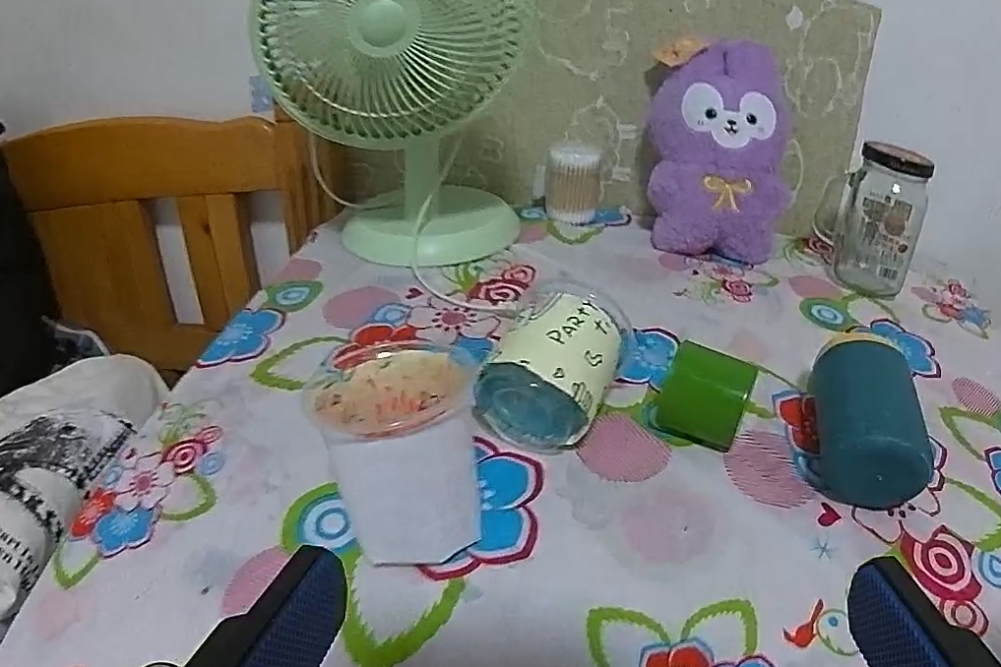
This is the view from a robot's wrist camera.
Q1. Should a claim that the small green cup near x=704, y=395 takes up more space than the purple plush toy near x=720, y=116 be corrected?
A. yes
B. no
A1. A.

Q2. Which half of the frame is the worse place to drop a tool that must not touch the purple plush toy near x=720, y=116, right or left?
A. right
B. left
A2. A.

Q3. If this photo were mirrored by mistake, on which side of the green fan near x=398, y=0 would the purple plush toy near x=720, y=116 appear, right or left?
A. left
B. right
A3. A.

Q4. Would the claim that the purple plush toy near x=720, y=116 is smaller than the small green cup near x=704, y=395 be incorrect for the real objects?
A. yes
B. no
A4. A.

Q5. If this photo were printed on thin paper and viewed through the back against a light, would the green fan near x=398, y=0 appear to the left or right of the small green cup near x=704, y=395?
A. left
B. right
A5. B.

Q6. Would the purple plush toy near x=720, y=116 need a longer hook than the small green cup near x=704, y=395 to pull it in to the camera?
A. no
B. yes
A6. B.

